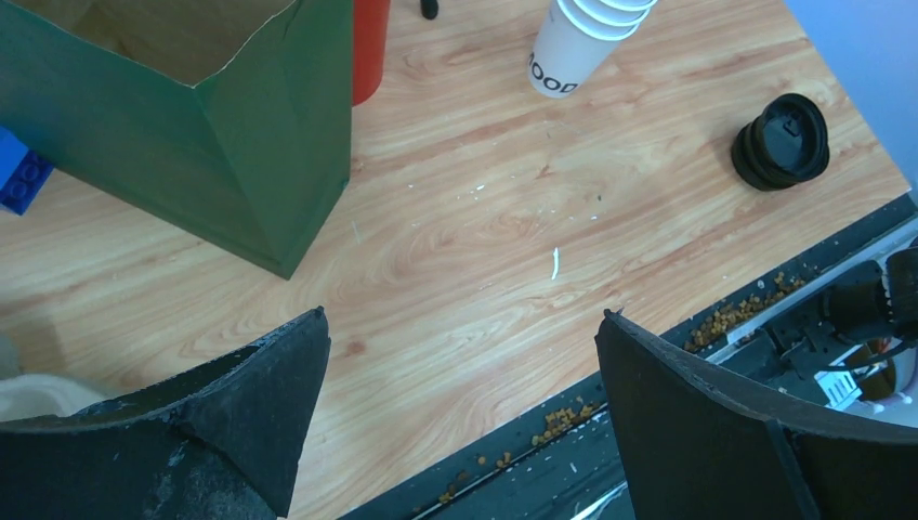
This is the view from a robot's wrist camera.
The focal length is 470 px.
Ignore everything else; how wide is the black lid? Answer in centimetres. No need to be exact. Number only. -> 11
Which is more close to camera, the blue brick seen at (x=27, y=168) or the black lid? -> blue brick
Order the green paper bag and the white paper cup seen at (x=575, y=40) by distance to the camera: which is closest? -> green paper bag
